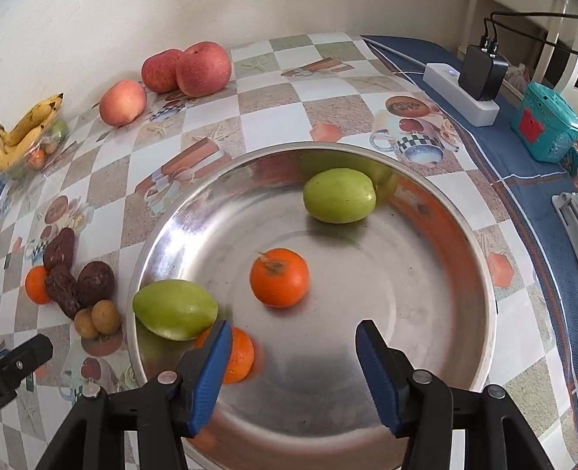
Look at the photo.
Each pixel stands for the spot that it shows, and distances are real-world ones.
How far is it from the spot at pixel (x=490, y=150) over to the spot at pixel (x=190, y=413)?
I'd say 0.320 meters.

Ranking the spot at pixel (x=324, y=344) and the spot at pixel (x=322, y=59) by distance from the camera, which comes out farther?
The spot at pixel (x=322, y=59), by depth.

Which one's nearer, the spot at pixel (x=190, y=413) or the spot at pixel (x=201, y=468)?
The nearer one is the spot at pixel (x=190, y=413).

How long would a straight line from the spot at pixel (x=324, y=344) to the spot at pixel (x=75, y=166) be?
Just about 0.387 meters.

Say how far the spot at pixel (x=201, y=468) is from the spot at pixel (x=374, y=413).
That's roughly 0.120 meters.

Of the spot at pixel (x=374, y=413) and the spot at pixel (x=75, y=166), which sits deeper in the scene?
The farther one is the spot at pixel (x=75, y=166).

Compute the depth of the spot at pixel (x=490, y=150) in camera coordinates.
It's about 0.214 meters away.

